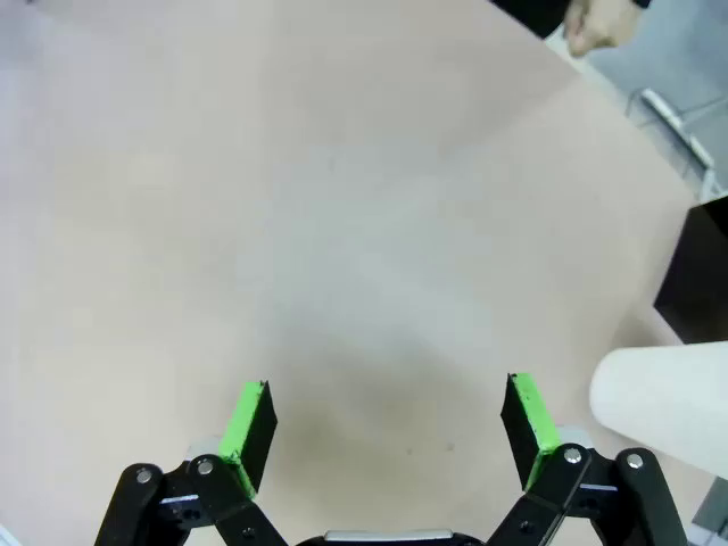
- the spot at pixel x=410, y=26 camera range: 10.8 in
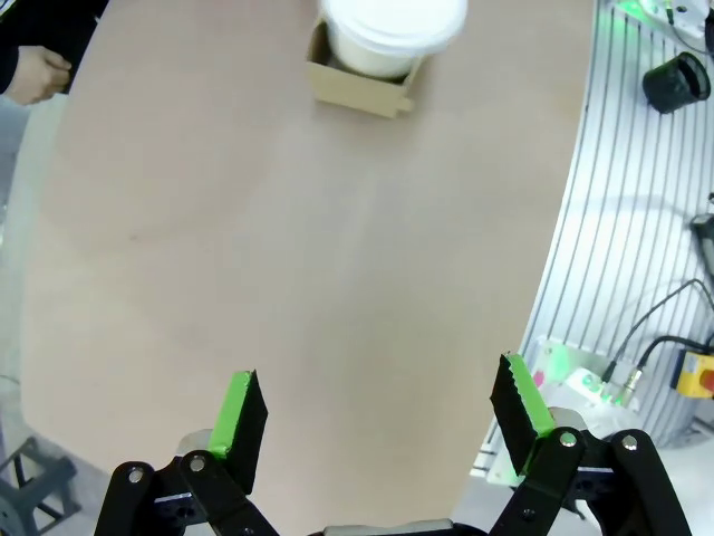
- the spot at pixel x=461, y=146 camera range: 15.3 in
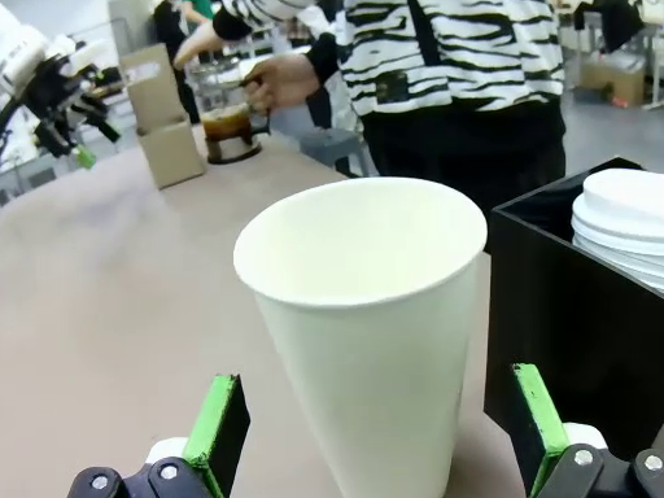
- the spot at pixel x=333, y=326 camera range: 5.3 in
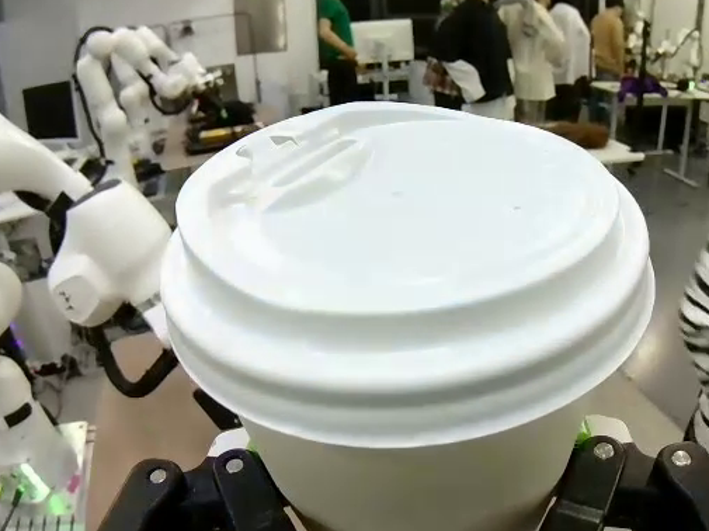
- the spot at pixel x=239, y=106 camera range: 90.9 in
